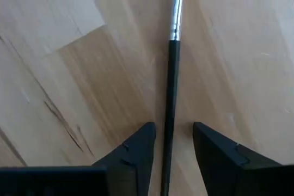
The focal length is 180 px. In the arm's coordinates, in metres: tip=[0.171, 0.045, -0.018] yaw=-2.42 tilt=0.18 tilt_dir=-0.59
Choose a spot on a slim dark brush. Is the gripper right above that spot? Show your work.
Slim dark brush: pixel (171, 81)
Spot straight below the gripper: (176, 128)
Offset right in the image ≈ -0.003 m
Offset up in the image ≈ 0.030 m
Image right, in the arm's axes = (cos(yaw), sin(yaw)) = (cos(-2.42), sin(-2.42)) = (-0.751, -0.661)
Image up, in the arm's axes = (-sin(yaw), cos(yaw)) = (0.661, -0.751)
Move = offset right × image right + offset up × image up = -0.003 × (-0.751, -0.661) + 0.030 × (0.661, -0.751) = (0.022, -0.021) m
Target = tip + move = (0.171, 0.045) + (0.022, -0.021) = (0.193, 0.024) m
Length of the move = √(0.022² + (-0.021)²) = 0.030 m
Lined up (within 0.02 m)? 0.030 ≥ 0.02, so no
